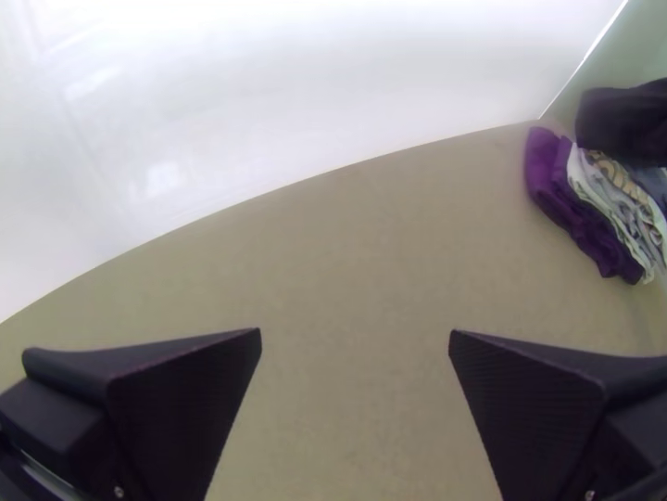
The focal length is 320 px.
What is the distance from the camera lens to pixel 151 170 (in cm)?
38.6

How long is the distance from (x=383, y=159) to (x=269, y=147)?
6.97 inches

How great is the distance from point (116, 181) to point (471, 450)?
56.2 cm

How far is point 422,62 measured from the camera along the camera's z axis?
0.456m

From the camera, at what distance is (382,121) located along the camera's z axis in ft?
1.799

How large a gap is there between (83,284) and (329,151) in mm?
448

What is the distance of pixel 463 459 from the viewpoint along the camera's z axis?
279 millimetres

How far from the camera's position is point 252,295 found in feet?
1.091

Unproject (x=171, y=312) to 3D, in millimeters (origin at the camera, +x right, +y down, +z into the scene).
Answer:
(-176, 65, 310)

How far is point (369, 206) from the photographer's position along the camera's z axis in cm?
40.3

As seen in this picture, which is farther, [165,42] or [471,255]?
[471,255]

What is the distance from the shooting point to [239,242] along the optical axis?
0.356 metres

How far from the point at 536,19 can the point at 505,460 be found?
755 mm

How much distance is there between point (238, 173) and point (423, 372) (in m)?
0.395

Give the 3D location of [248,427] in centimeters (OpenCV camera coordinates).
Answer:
(-8.6, 17.3, 27.3)

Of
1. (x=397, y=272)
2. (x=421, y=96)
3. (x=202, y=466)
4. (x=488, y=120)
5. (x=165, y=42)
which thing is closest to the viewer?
(x=202, y=466)

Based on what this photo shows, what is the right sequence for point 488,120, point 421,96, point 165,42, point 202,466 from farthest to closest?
point 488,120 → point 421,96 → point 165,42 → point 202,466

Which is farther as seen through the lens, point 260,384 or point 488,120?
point 488,120

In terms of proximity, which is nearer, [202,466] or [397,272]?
[202,466]

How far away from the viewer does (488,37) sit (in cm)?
45.2

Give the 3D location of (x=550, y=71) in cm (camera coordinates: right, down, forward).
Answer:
(61.0, -52.0, 65.1)

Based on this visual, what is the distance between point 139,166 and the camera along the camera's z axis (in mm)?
369

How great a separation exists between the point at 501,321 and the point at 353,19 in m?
0.434
